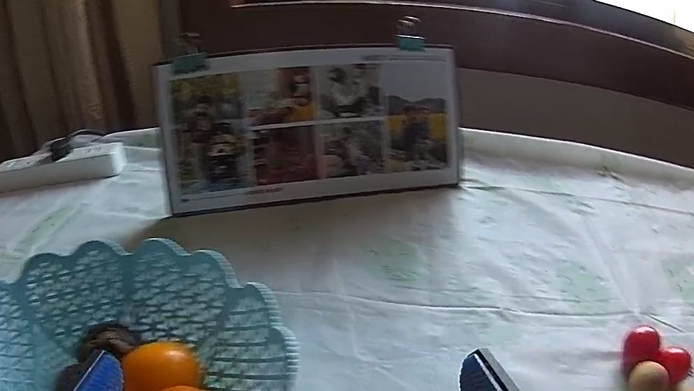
Question: Where the clipped photo board at <313, 129> is the reference, is the white power strip right or left of it in the photo?
Answer: Left

Question: Given a maximum jaw aperture of 31 centimetres, is the clipped photo board at <313, 129> narrow enough to be grasped between the jaws? True or false?
Answer: True

